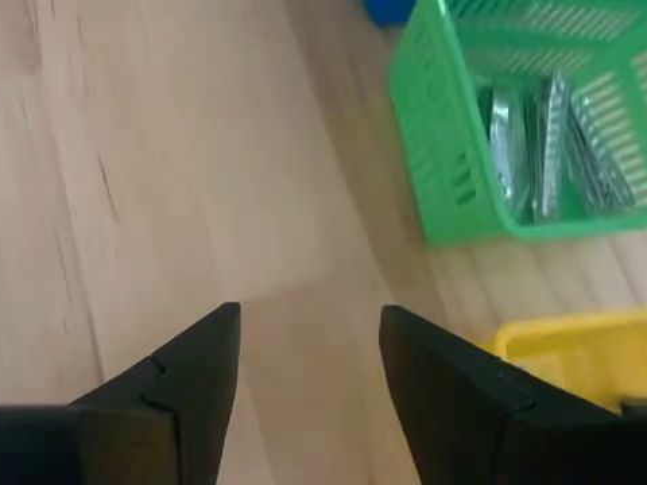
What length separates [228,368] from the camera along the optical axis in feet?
0.279

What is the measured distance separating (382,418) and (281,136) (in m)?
0.122

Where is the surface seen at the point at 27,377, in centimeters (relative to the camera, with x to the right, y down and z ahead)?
(-9.4, 4.3, 12.8)

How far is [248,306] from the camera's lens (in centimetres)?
16.2

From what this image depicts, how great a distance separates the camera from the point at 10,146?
14.4 centimetres

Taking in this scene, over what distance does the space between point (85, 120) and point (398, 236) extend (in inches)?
5.36

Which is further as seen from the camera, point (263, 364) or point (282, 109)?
point (282, 109)

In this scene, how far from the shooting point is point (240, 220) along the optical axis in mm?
170

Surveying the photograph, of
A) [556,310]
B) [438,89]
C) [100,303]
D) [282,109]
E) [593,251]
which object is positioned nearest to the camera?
[100,303]

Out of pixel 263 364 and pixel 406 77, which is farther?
pixel 406 77

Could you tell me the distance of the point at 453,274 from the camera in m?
0.202

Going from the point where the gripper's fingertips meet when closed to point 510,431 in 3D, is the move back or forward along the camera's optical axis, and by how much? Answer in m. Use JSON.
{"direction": "back", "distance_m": 0.050}

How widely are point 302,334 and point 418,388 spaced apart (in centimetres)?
8.7

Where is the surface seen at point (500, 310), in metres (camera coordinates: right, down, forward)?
(0.079, 0.031, 0.206)

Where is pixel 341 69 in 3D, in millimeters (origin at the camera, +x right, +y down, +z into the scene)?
(8, -83, 211)

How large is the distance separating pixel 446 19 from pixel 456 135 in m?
0.041

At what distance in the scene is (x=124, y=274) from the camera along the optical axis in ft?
0.486

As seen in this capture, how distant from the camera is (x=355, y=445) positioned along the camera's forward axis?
16.4 centimetres

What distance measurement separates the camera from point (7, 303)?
5.17 inches

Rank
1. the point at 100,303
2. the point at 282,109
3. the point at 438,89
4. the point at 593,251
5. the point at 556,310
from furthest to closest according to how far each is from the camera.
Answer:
the point at 593,251 > the point at 556,310 > the point at 282,109 > the point at 438,89 > the point at 100,303

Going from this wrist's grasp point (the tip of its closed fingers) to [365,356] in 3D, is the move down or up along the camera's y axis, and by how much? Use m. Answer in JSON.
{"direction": "down", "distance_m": 0.026}

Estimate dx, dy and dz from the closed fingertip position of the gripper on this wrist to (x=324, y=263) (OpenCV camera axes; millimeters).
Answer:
(1, -11, 70)

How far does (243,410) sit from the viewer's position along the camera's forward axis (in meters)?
0.152

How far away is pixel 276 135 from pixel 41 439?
0.168 metres

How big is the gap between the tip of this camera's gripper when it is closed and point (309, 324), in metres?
0.062

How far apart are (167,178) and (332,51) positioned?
0.343ft

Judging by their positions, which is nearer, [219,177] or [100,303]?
[100,303]
